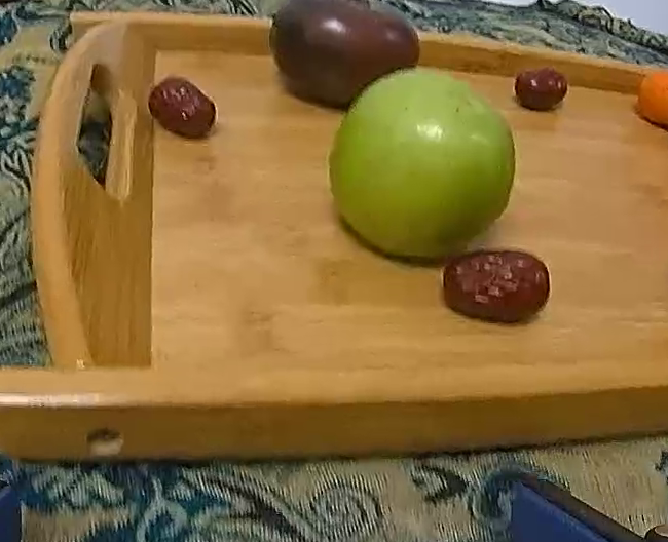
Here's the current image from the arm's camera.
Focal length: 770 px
Operator: Kindly provide the distance between the surface at (634, 303) and the surface at (115, 247). Use cm. Round it. Use a full sentence.
Robot: A straight line from the surface at (634, 303) to the surface at (115, 247) would be 17 centimetres long.
Operator: Which one is deeper in the image, the surface at (541, 93) or the surface at (115, 247)? Use a full sentence.
Robot: Ranking the surface at (115, 247) and the surface at (541, 93) by depth, the farther comes out as the surface at (541, 93).
Operator: What's the depth of the surface at (634, 303) in this frame, in cm? Round it. Tell me briefly.
Robot: The camera depth at the surface at (634, 303) is 25 centimetres.
Operator: need distance the surface at (322, 195) to the surface at (26, 22)
Use cm. Round it. Use a full sentence.
Robot: Going straight from the surface at (322, 195) to the surface at (26, 22) covers 23 centimetres.
Operator: Which has the larger depth value, the surface at (26, 22) or the surface at (322, 195)? Use a full sentence.
Robot: Out of the surface at (26, 22) and the surface at (322, 195), the one further from the camera is the surface at (26, 22).
Operator: How far from the camera would you say the surface at (26, 79) is, in cm? Round it. Use a full sentence.
Robot: As far as I can tell, the surface at (26, 79) is 33 centimetres from the camera.
Operator: Where along the depth axis is the surface at (5, 139), counting from the camera, in cm? Round it. Use a full sentence.
Robot: The distance from the camera to the surface at (5, 139) is 29 centimetres.
Operator: How much distance lies between the surface at (26, 79) and the surface at (541, 93), point to point, in cm? Round it. Use a full sentence.
Robot: The 3D distance between the surface at (26, 79) and the surface at (541, 93) comes to 25 centimetres.
